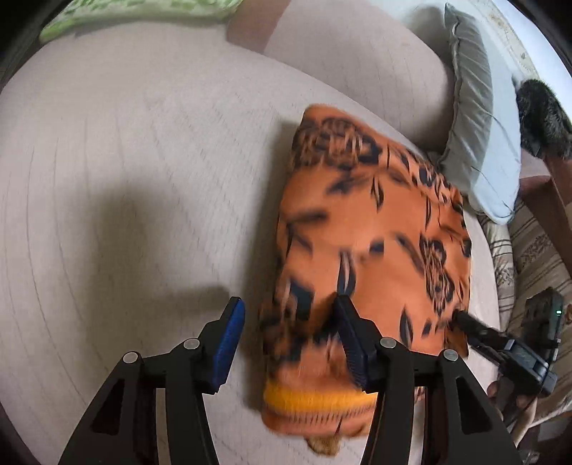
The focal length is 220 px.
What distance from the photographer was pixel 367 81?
402 millimetres

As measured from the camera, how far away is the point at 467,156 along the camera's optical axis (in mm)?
374

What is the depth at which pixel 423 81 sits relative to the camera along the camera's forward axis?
378 mm

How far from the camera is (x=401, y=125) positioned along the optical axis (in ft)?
1.521

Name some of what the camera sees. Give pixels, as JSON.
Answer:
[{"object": "striped cloth", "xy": [536, 258]}, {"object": "grey pillow", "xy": [479, 129]}, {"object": "beige quilted sofa seat", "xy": [125, 179]}]

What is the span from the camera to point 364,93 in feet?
1.384

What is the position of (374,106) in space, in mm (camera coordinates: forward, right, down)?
(440, 208, -324)

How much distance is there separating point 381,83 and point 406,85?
70 mm

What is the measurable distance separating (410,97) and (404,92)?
23 millimetres

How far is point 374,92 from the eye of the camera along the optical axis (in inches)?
16.42

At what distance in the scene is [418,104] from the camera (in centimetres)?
42.0

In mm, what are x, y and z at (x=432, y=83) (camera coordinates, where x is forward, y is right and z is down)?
(373, 369, -401)

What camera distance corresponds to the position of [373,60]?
1.217 ft
